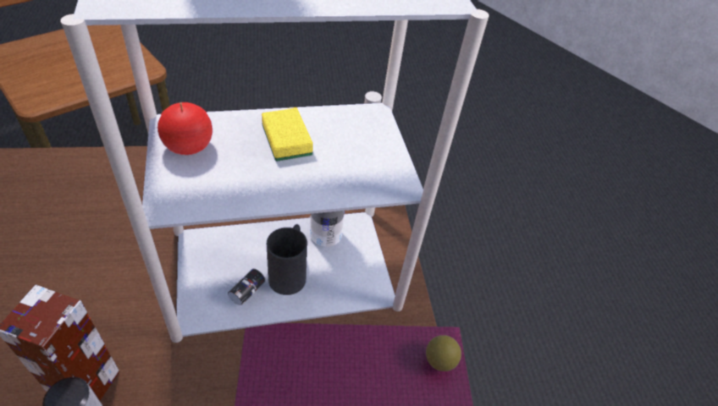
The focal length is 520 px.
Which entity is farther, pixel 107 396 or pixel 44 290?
pixel 107 396

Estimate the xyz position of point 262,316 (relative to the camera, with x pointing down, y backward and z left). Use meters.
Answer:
(0.195, -0.886, 0.164)

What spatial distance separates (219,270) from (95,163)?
0.402 meters

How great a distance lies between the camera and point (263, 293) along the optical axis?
0.917 metres

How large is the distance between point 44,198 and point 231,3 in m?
0.753

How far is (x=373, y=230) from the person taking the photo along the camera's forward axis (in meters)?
1.042

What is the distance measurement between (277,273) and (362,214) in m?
0.260

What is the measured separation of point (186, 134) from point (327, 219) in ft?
1.056

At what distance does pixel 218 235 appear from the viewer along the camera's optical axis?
3.266ft

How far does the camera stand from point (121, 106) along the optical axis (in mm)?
2222

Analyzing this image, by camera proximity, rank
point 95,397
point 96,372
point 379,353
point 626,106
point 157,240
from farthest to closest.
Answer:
point 626,106, point 157,240, point 379,353, point 96,372, point 95,397

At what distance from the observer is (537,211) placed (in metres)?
2.035

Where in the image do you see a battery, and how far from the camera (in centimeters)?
(246, 287), 88.7 centimeters

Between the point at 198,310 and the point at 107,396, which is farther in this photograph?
the point at 198,310

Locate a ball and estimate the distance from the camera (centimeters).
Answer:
(443,353), 81.9 centimeters

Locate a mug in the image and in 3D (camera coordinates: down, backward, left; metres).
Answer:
(287, 270), at (0.112, -0.864, 0.119)

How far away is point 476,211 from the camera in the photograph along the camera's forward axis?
78.85 inches

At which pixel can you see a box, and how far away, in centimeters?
[58,341], 63.5 centimeters

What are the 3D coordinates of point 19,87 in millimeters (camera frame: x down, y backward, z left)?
(-340, -1527, 999)

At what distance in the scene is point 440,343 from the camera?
0.827m

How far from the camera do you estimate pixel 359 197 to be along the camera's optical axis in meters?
0.717
